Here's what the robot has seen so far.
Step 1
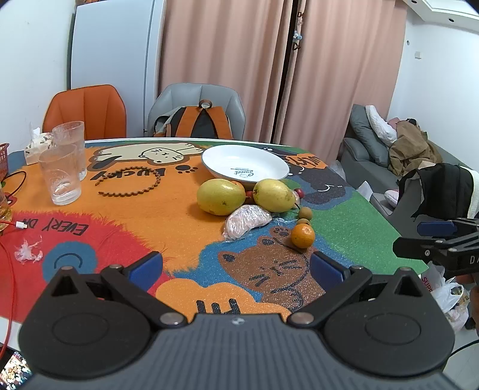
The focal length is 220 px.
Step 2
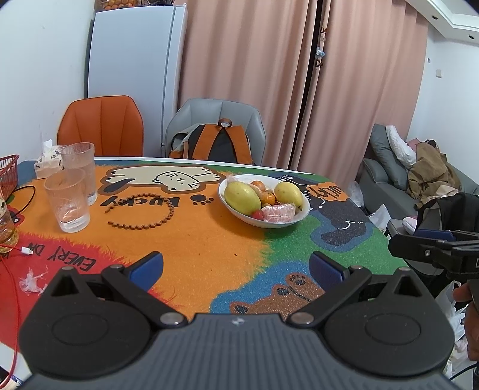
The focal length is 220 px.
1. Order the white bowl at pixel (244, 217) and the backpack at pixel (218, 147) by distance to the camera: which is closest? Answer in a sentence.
Of the white bowl at pixel (244, 217) and the backpack at pixel (218, 147), the shallower in depth is the white bowl.
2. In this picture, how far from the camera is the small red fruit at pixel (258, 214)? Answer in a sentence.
The depth of the small red fruit at pixel (258, 214) is 42.9 cm.
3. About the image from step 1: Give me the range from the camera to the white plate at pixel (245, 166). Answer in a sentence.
The camera is separated from the white plate at pixel (245, 166) by 56.4 cm.
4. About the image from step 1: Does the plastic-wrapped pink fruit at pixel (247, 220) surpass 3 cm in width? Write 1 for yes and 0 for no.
1
